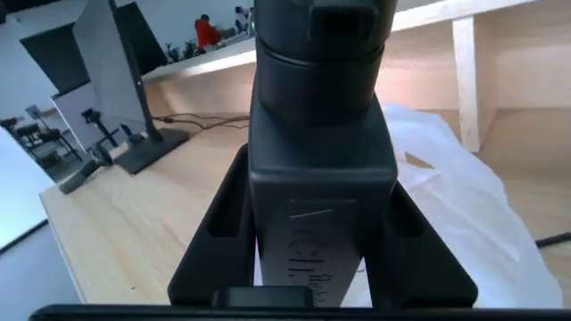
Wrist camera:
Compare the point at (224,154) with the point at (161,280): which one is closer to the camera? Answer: The point at (161,280)
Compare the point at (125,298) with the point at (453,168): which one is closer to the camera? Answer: The point at (453,168)
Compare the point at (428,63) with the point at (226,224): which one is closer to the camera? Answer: The point at (226,224)
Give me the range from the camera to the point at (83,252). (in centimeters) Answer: 47.9 cm
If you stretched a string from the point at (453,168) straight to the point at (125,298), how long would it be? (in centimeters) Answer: 38.9 cm
